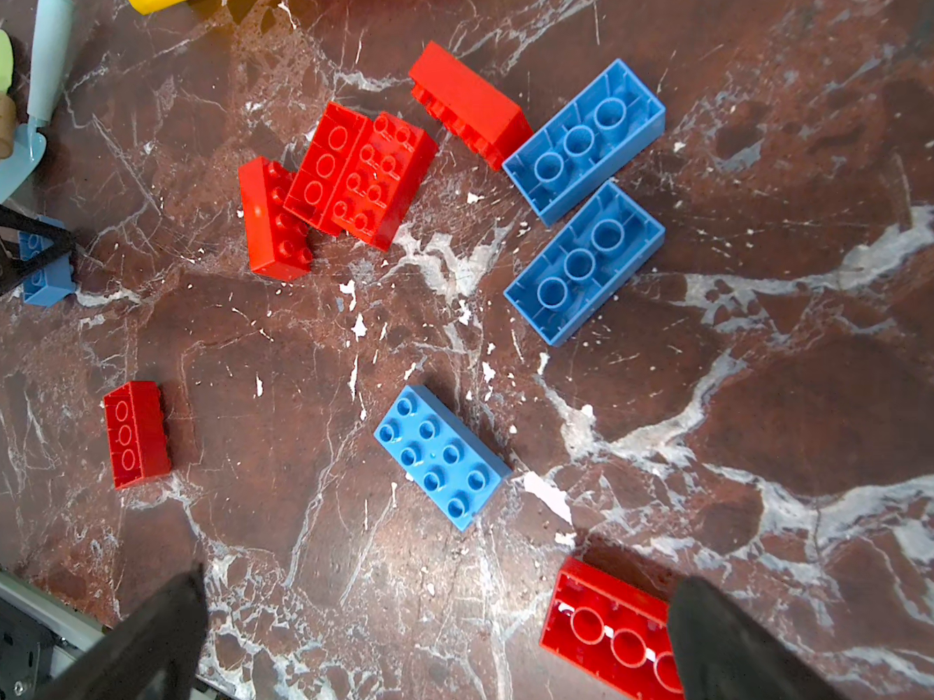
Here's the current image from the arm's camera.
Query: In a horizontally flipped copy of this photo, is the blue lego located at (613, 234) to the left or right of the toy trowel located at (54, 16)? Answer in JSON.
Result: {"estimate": "left"}
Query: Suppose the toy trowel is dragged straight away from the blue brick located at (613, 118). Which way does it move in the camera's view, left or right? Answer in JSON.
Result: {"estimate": "left"}
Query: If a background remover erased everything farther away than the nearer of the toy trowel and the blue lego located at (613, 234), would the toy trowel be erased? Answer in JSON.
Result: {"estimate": "yes"}
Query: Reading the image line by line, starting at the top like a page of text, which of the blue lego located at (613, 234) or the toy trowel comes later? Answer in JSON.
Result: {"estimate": "the blue lego"}
